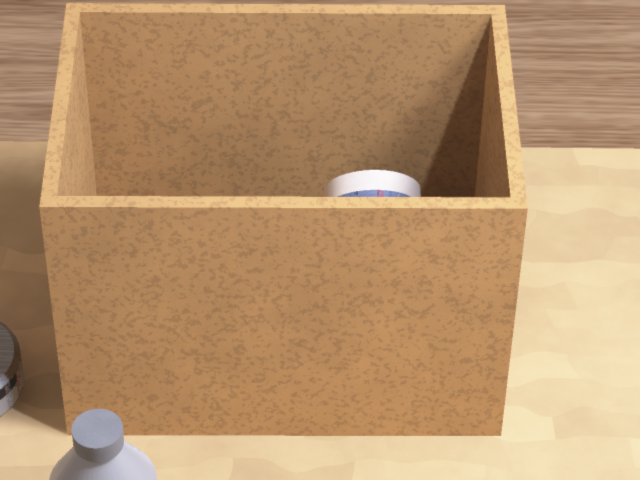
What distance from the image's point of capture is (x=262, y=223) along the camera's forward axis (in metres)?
1.244

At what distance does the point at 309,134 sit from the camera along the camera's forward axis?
1.447m

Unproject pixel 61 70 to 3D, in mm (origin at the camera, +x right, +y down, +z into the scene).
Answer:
(-170, -112, 1323)

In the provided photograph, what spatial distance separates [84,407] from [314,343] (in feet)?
0.555

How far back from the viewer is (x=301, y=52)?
1393 millimetres

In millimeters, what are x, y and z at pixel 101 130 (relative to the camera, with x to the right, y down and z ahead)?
(-157, -79, 1443)

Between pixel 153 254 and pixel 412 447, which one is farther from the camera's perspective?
pixel 412 447

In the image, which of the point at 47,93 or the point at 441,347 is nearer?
the point at 441,347

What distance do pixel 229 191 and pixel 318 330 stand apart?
0.209 m

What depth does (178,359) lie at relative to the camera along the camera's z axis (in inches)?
52.48

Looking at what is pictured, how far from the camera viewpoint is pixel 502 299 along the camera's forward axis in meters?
1.294

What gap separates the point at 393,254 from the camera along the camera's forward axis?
1.264 m

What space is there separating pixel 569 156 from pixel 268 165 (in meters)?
0.267

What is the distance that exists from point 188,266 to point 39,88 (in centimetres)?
139.8

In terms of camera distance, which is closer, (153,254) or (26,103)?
(153,254)

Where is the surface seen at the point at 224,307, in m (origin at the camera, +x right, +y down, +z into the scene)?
(-0.062, 0.044, 1.297)

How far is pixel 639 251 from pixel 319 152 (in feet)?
0.853

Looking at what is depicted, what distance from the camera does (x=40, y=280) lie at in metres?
1.492

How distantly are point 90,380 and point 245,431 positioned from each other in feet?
0.381

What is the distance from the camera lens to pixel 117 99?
142.3 centimetres

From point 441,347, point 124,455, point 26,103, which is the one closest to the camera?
point 124,455

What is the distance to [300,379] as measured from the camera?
134.8 centimetres

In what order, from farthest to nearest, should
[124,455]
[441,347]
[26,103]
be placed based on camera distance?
1. [26,103]
2. [441,347]
3. [124,455]
